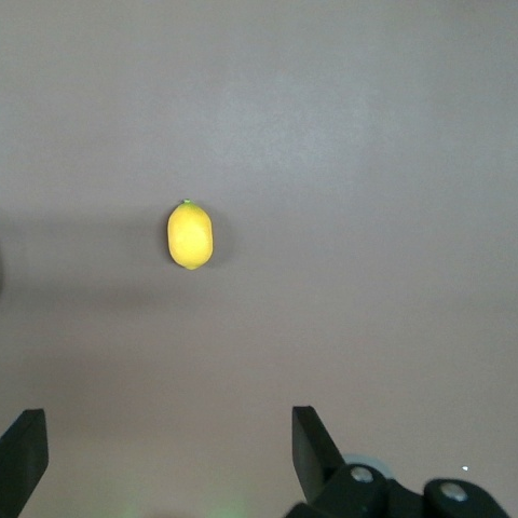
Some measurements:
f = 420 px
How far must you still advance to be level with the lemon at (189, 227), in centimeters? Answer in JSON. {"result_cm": 37.6}
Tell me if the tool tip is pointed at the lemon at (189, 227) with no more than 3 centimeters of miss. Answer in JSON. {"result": false}
